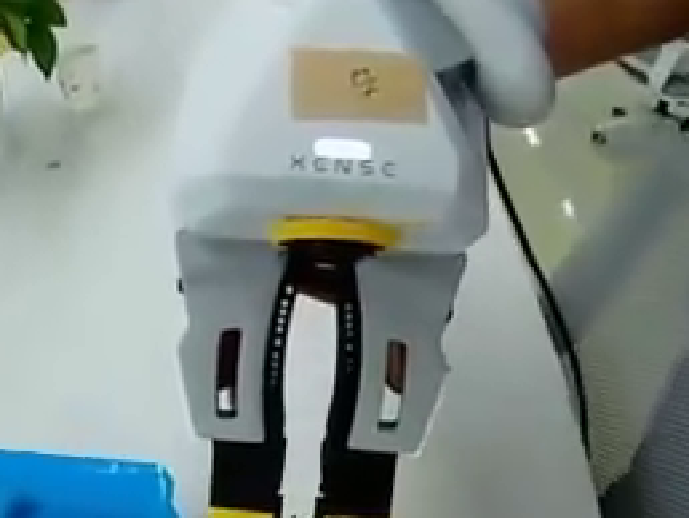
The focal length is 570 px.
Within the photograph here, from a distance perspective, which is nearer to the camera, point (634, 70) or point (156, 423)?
point (156, 423)

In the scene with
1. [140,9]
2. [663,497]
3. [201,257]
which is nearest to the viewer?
[201,257]

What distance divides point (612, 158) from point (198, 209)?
2.270m

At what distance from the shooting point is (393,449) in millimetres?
166

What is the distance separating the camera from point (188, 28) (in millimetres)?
997

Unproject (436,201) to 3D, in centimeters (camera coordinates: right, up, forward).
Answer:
(1.7, 1.1, 10.4)

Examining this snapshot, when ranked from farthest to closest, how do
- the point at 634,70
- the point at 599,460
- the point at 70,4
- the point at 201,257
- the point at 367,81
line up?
the point at 634,70 > the point at 70,4 > the point at 599,460 > the point at 201,257 > the point at 367,81

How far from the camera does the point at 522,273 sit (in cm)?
43.5

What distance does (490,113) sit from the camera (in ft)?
0.409

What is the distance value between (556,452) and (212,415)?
9.38 inches

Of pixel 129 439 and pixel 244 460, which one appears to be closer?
pixel 244 460

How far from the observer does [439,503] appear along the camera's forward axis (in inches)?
11.39

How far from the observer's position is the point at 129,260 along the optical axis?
456mm

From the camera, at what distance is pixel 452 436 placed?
1.064 feet

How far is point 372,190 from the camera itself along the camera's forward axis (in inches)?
3.98

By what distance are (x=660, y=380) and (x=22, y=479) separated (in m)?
0.394

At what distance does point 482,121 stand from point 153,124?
0.610m

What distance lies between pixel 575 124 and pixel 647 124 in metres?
0.344

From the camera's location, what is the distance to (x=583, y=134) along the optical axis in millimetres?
2218

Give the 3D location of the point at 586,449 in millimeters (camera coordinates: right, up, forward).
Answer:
(159, -122, 328)

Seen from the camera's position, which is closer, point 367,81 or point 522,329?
point 367,81

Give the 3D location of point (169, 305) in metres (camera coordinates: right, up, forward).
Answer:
(-0.132, -0.035, 0.412)

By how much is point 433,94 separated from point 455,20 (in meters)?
0.019
